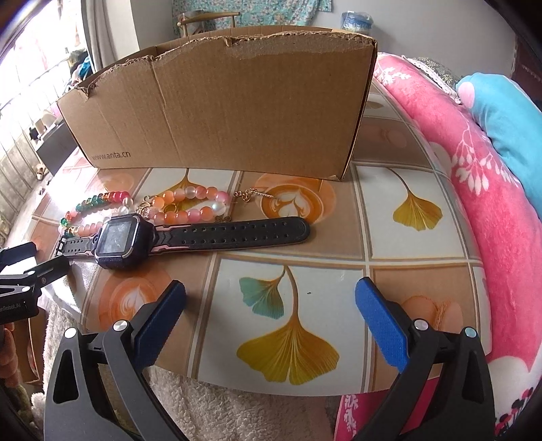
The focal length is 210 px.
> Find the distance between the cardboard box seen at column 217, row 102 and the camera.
12.1 cm or so.
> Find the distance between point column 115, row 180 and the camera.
17.8 cm or so.
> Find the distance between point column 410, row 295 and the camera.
10.4 cm or so.
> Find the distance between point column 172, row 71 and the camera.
10.1 cm or so.
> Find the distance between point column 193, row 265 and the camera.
12.4 cm or so.
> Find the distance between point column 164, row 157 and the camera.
17.1 cm or so.
